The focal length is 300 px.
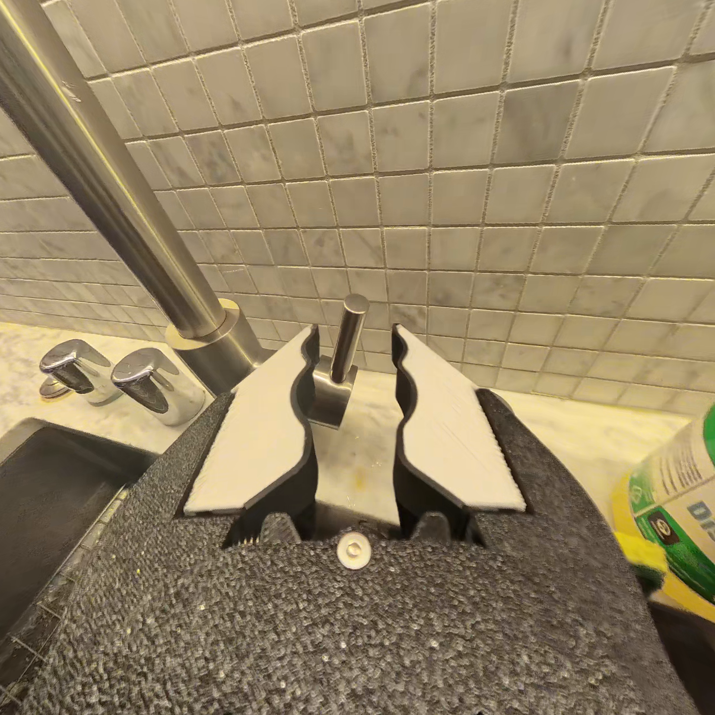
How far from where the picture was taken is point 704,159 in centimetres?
11.8

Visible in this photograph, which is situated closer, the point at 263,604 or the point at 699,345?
the point at 263,604

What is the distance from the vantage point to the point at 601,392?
221mm

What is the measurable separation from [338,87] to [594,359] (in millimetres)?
219

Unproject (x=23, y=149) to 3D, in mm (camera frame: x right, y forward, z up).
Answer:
(-234, 211, 146)

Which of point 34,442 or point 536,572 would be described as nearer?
point 536,572

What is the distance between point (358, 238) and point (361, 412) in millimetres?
140

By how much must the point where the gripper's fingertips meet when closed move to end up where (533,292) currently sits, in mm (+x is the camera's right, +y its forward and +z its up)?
(105, 27, 25)

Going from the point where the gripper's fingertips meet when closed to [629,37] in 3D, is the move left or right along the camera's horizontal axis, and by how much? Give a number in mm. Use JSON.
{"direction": "right", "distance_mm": 92}

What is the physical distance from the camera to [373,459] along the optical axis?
0.23 meters

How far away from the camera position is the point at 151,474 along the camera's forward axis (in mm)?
68

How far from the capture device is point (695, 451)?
0.410ft

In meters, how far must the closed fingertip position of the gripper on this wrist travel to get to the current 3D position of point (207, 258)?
0.16

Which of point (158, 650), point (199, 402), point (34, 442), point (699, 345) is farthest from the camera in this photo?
point (34, 442)

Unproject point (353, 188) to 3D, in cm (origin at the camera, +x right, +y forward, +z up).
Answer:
(-0.2, 16.5, 9.3)

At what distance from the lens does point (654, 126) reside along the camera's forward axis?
11.5 centimetres

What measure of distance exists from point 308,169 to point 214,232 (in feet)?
0.30

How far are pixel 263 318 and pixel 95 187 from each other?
165 millimetres

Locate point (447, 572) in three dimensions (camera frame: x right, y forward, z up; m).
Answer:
(0.015, 0.049, -0.035)

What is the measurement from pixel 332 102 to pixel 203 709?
0.629 ft

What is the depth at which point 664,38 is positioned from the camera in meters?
0.10

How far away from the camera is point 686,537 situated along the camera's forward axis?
130 millimetres

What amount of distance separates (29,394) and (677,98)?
0.56 metres

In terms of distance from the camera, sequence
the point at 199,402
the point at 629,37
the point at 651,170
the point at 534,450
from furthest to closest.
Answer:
the point at 199,402, the point at 651,170, the point at 629,37, the point at 534,450

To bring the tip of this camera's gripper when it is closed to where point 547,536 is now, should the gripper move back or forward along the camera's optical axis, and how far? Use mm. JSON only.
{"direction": "back", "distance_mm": 95}

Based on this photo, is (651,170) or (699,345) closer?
(651,170)

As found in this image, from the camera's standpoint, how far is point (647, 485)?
0.495ft
